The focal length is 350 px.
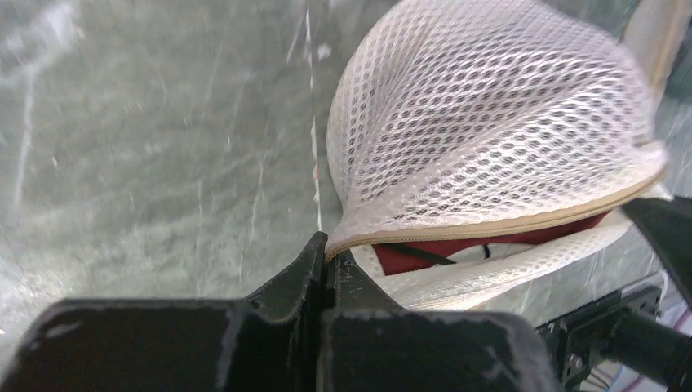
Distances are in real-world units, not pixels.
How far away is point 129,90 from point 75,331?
163 millimetres

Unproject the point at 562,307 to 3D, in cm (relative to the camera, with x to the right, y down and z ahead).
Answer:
(23.3, 11.7, 37.4)

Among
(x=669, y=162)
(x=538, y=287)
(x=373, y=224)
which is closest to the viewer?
(x=373, y=224)

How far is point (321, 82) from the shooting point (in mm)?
203

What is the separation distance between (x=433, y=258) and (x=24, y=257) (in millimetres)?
192

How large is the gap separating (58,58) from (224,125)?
7.2cm

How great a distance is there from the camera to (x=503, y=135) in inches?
4.80

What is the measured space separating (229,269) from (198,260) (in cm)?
1.8

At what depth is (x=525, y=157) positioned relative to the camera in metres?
0.12

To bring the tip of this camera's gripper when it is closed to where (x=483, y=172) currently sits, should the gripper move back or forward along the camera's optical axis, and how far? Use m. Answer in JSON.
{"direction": "back", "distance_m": 0.028}

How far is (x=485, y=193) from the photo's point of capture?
12.1 cm

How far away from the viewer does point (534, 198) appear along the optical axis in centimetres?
12.3

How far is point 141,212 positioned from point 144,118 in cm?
4.7

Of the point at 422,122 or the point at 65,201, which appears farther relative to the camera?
the point at 65,201

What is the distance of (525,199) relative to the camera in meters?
0.12

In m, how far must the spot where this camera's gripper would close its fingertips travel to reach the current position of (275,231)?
0.07

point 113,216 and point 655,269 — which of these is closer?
point 113,216

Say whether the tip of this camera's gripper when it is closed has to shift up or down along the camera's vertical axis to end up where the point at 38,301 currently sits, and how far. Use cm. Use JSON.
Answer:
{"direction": "down", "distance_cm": 3.1}

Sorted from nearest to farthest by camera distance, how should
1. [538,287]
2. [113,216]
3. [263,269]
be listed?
[113,216], [263,269], [538,287]

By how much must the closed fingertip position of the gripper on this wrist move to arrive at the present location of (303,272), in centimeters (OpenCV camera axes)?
(-0.5, 0.3, -5.1)

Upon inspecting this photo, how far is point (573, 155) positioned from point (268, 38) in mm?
153

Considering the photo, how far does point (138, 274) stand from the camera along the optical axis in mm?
180

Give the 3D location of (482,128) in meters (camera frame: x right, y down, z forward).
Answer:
(0.050, -0.025, 0.127)

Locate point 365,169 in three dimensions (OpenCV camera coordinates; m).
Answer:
(0.008, -0.011, 0.135)

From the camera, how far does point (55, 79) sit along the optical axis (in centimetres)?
15.0

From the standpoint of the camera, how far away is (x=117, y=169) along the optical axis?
0.17m

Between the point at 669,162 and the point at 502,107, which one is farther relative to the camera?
the point at 669,162
